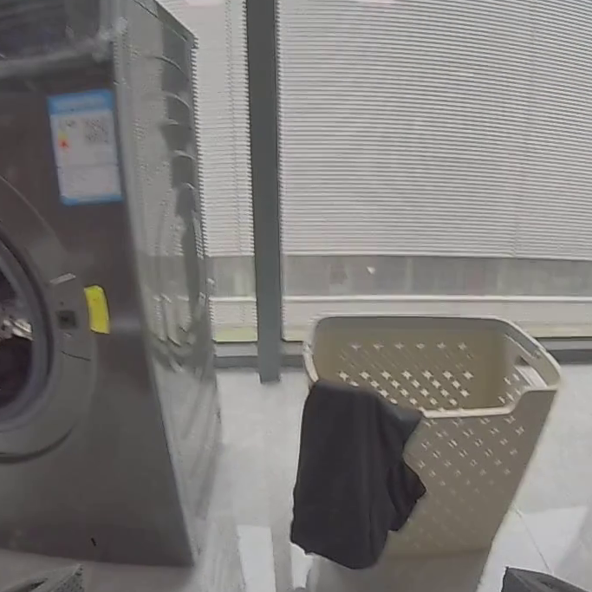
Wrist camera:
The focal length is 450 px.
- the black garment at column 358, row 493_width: 18 cm
